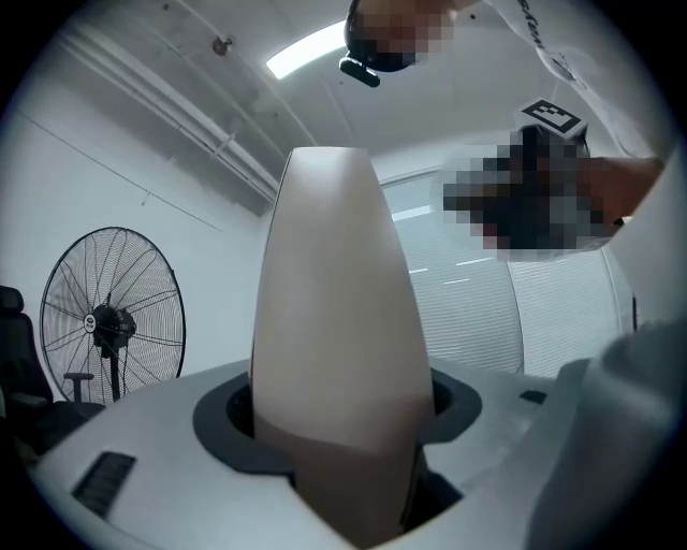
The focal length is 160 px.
**Question:** For this image, determine the depth of pixel (465,286).
**Answer:** Approximately 95 cm.

**Question:** camera to pixel (391,161) distance pls
**Answer:** Approximately 155 cm.

**Question:** How far into the scene is pixel (217,319), counting from the camera?
**Answer:** Approximately 140 cm.

